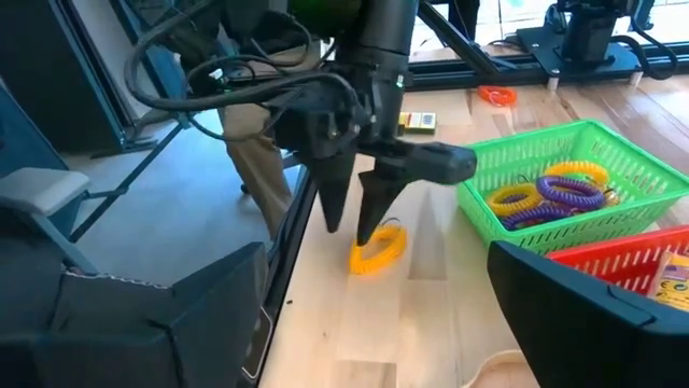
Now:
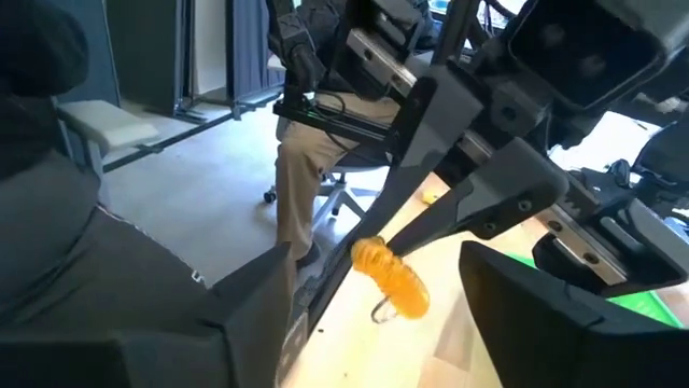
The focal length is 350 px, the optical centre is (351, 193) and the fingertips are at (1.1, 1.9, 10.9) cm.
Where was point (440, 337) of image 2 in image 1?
[412, 258]
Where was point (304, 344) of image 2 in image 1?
[274, 322]
